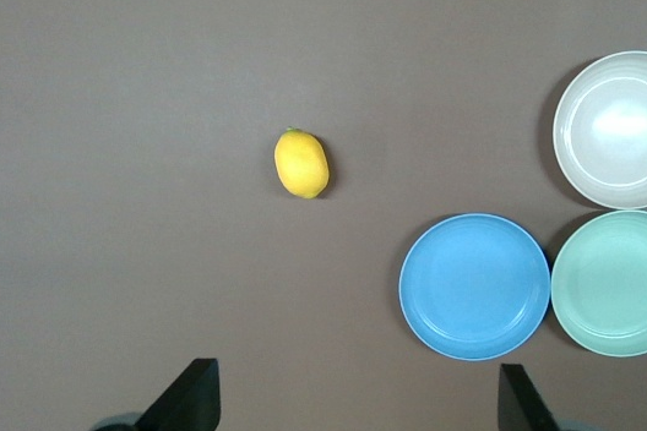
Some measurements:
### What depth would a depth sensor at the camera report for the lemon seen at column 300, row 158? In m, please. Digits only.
0.574

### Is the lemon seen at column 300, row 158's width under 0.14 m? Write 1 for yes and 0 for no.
1

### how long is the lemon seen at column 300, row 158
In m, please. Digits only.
0.092

